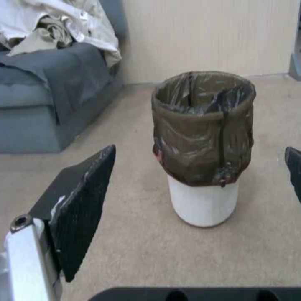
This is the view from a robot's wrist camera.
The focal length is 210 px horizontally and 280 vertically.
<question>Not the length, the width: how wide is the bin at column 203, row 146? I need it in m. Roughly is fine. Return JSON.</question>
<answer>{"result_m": 0.24}</answer>
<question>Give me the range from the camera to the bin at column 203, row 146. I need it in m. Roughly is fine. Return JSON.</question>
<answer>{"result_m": 0.41}</answer>
